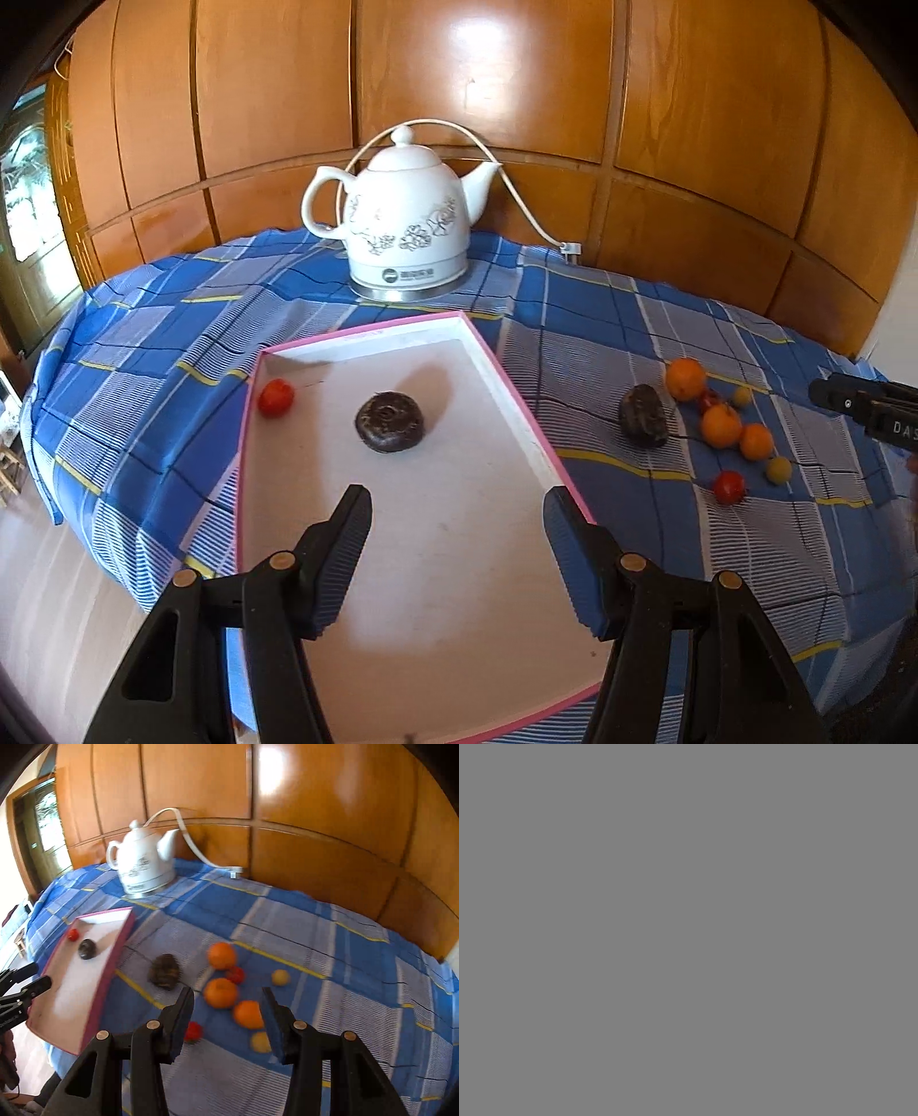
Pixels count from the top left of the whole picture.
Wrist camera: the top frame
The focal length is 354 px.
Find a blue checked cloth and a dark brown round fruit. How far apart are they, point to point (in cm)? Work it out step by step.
Blue checked cloth: pixel (659, 544), depth ≈ 18.4 cm
Dark brown round fruit: pixel (390, 422), depth ≈ 22.5 cm
Offset in the image plane ≈ 19.0 cm
Depth offset = 22.5 - 18.4 = 4.1 cm
Straight-line distance = √(offset in the image plane² + depth offset²) = √(19.0² + 4.1²) = 19.4 cm
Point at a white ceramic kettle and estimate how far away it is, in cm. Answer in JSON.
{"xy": [404, 221], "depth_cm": 32.4}
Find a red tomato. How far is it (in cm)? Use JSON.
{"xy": [276, 396], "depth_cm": 24.6}
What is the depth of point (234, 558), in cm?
14.4
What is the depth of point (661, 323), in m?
0.384
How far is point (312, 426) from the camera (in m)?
0.250
